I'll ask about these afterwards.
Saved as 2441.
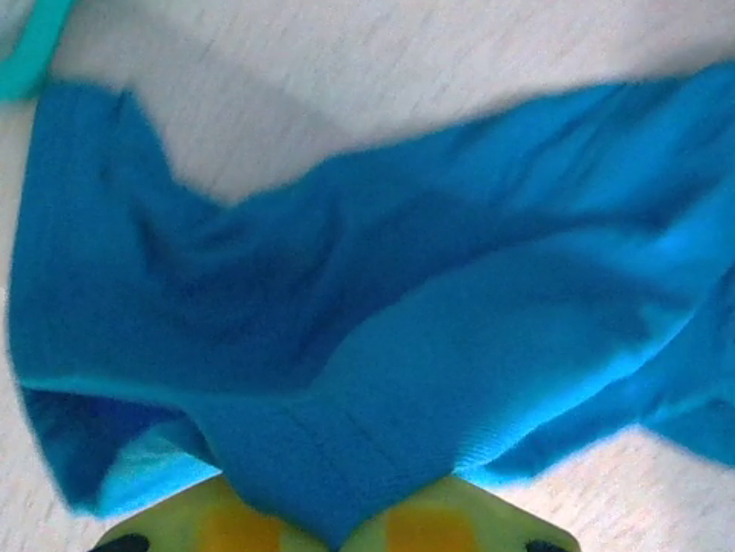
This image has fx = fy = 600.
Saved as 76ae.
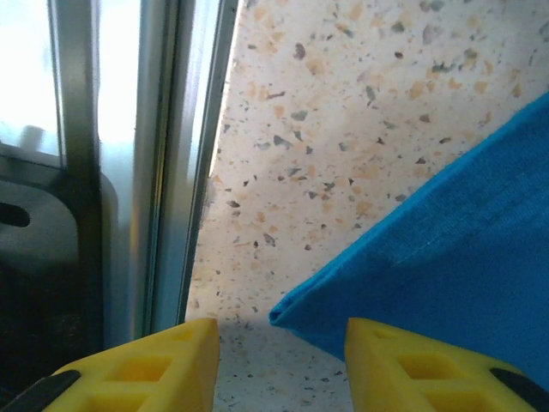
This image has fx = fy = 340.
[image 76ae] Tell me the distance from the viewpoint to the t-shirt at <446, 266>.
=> 3.6 inches.
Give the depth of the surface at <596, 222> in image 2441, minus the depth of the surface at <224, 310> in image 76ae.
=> 11.5 inches.
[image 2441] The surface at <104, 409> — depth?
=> 12.0 inches.
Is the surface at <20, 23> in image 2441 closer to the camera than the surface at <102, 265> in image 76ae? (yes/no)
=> No.
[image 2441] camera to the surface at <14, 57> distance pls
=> 9.0 inches.
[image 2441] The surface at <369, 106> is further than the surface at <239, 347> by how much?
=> 2.0 inches.
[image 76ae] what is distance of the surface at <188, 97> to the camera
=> 3.0 inches.
